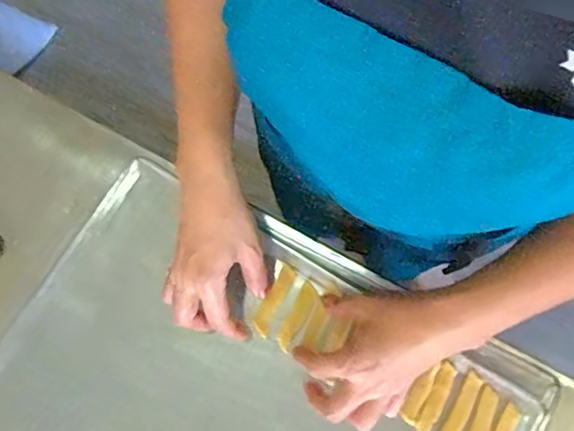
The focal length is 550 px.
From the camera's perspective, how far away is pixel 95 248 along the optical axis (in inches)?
22.18

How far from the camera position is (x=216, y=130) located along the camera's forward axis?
442 millimetres

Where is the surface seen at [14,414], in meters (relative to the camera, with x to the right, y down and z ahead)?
(-0.246, 0.175, 0.551)

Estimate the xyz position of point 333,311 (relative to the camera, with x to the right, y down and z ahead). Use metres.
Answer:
(0.045, 0.083, 0.512)

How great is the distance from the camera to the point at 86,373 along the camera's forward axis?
0.573m

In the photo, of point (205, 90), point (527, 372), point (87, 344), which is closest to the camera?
point (205, 90)

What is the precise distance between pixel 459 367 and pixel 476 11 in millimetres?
380

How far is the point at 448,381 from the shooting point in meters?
0.505

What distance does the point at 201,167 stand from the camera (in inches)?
17.55

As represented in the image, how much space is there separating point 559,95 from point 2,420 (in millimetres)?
549

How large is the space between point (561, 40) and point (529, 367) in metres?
0.395

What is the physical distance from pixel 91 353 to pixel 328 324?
237 mm

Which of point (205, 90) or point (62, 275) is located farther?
point (62, 275)

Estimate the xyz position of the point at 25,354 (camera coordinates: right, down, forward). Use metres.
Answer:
(-0.241, 0.123, 0.553)

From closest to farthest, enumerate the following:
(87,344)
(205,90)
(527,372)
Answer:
(205,90) < (527,372) < (87,344)

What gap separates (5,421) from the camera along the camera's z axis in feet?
1.801

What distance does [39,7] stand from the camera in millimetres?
1399

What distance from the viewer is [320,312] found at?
523 millimetres

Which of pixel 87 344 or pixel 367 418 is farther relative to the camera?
pixel 87 344

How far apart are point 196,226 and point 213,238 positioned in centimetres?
1.7

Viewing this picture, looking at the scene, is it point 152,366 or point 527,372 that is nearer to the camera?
point 527,372

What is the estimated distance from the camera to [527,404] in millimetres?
494

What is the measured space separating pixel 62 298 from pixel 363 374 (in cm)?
30.2
